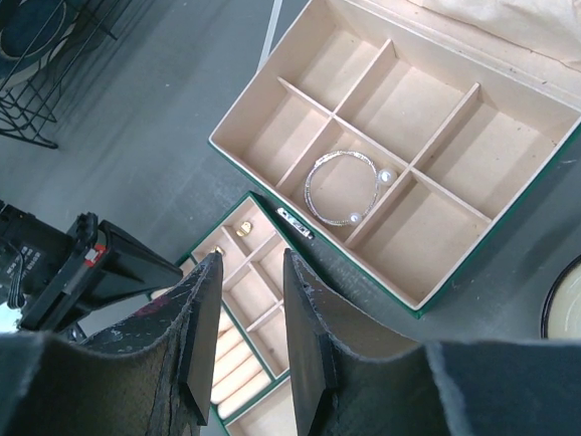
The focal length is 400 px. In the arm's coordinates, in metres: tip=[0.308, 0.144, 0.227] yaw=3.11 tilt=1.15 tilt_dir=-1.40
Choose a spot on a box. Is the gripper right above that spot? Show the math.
Box: at (381, 78)
Going straight down, the gripper lands at: (353, 284)
Error right in the picture ~ 0.037 m
Error up in the picture ~ 0.181 m
Picture right, in the arm's axes = (cos(yaw), sin(yaw)) = (cos(3.11), sin(3.11)) = (-1.000, 0.032)
Picture up, in the arm's axes = (-sin(yaw), cos(yaw)) = (-0.032, -1.000)
Move = error right * picture right + error up * picture up = 0.037 * (-1.000, 0.032) + 0.181 * (-0.032, -1.000) = (-0.043, -0.180) m
Target = tip + move = (0.308, 0.144) + (-0.043, -0.180) = (0.265, -0.036) m
Distance to move = sqrt((-0.043)**2 + (-0.180)**2) = 0.185 m
Lined up (within 0.02 m)? 0.185 >= 0.02, so no
